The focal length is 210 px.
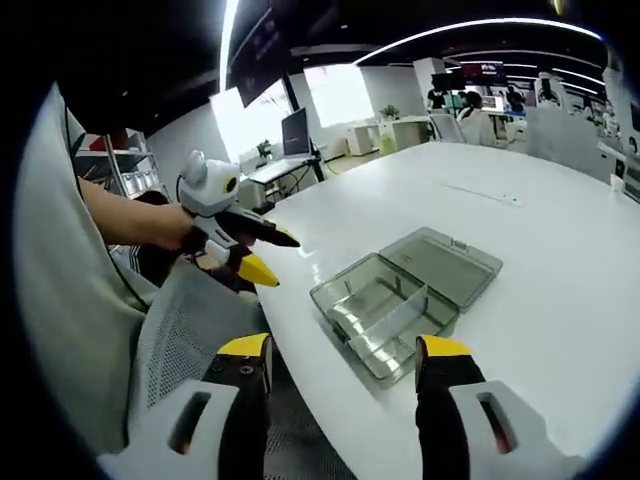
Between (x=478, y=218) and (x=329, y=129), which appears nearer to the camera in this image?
(x=478, y=218)

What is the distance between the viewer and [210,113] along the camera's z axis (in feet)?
10.584

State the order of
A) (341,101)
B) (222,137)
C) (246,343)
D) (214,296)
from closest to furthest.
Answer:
1. (246,343)
2. (214,296)
3. (222,137)
4. (341,101)

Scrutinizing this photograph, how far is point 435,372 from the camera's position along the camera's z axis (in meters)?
0.062

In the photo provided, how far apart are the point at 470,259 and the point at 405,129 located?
408.2 centimetres

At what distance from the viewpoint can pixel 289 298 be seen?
1.158ft

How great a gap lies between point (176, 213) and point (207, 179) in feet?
0.259

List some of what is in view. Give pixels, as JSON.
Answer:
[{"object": "mesh chair", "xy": [190, 340]}]

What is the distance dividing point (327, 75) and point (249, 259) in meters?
5.535

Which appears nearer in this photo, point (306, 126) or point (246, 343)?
point (246, 343)

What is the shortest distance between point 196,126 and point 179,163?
86.7 cm

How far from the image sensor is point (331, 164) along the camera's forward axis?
458.5cm

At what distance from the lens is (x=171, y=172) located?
3290mm

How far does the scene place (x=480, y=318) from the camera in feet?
0.696

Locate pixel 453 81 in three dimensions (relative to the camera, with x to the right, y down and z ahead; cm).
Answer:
(195.4, -271.4, 234.5)

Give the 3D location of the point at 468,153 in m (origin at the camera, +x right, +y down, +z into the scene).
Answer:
(0.621, -0.423, 0.791)

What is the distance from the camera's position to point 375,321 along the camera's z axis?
0.266m

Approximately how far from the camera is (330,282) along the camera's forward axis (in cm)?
29.5
